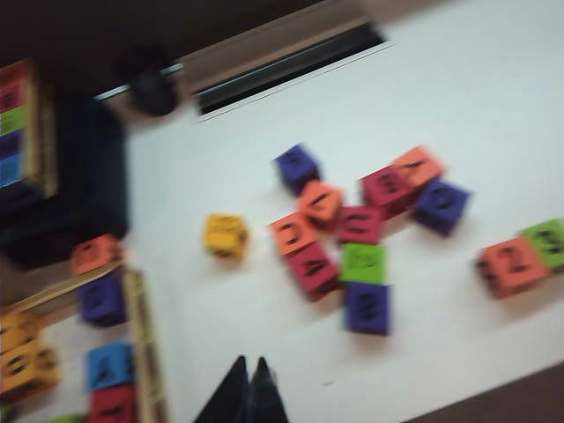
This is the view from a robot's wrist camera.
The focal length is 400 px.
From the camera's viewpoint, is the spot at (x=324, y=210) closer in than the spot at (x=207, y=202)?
Yes

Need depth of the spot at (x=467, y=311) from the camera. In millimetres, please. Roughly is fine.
That's 486 millimetres.

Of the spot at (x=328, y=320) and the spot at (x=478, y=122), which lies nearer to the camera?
It looks like the spot at (x=328, y=320) is nearer.

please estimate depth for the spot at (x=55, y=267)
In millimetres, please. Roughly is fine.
About 623 millimetres from the camera.

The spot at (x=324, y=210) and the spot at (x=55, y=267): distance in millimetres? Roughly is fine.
That's roughly 428 millimetres.

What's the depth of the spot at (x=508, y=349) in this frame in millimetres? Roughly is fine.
The spot at (x=508, y=349) sits about 457 millimetres away.

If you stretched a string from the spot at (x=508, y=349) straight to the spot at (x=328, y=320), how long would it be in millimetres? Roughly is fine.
208 millimetres

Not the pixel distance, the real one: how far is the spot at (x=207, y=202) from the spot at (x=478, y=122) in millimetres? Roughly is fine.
438 millimetres

